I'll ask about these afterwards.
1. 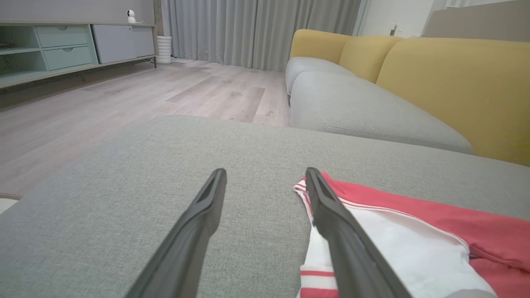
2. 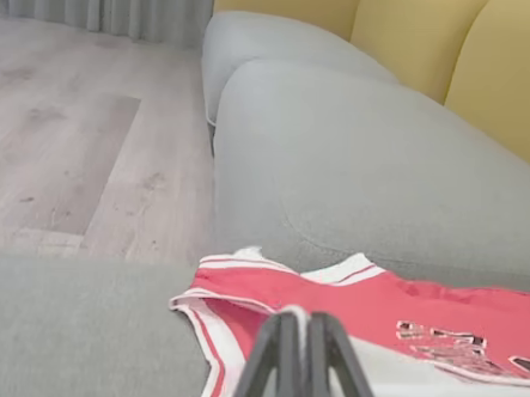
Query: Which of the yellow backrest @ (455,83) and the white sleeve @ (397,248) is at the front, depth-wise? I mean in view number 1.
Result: white sleeve
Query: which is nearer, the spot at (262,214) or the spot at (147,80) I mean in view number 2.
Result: spot at (262,214)
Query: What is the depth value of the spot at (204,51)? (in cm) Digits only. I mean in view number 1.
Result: 348.5
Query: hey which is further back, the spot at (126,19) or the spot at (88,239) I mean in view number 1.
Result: spot at (126,19)
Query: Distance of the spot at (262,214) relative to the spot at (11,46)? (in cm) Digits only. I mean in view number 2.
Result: 245.3
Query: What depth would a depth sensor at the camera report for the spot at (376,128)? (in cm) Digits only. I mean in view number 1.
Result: 62.7
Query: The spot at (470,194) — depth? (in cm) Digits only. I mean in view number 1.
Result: 29.1
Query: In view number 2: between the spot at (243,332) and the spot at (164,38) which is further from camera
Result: spot at (164,38)
